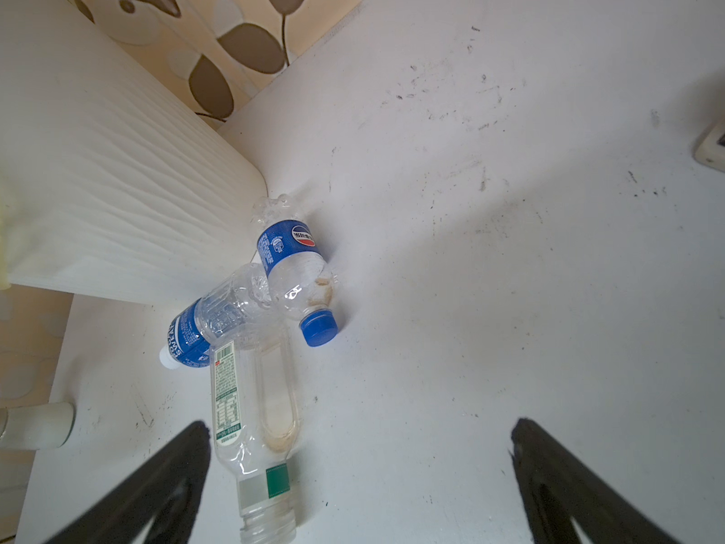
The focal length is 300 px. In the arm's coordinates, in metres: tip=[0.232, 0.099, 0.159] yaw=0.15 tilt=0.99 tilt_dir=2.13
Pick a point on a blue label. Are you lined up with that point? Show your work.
Blue label: pixel (198, 330)
Going straight down, the gripper lands at: (472, 424)
Error right in the picture ≈ -0.247 m
Error up in the picture ≈ 0.076 m
Picture right, in the arm's axes = (cos(yaw), sin(yaw)) = (cos(0.15), sin(0.15)) = (0.989, 0.149)
Picture up, in the arm's axes = (-sin(yaw), cos(yaw)) = (-0.149, 0.989)
Move = error right × picture right + error up × picture up = -0.247 × (0.989, 0.149) + 0.076 × (-0.149, 0.989) = (-0.256, 0.038) m
New position = tip + move = (0.232, 0.099) + (-0.256, 0.038) = (-0.024, 0.137) m
Length of the move = √((-0.256)² + 0.038²) = 0.259 m
Lined up (within 0.02 m)? 0.259 ≥ 0.02, so no
